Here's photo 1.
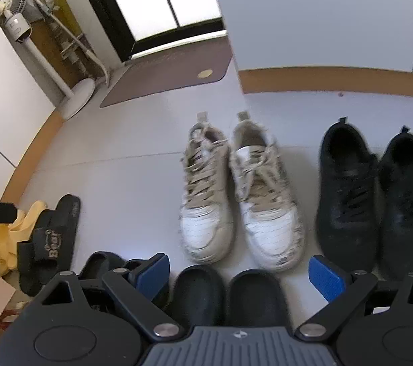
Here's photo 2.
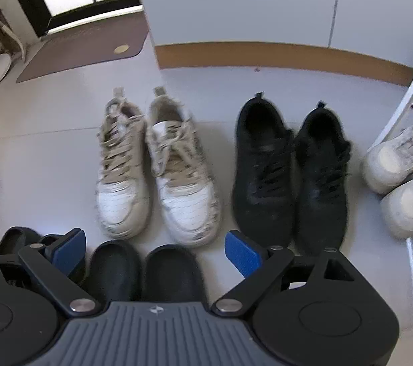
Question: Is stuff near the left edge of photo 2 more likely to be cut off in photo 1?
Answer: no

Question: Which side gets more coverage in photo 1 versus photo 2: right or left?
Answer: left

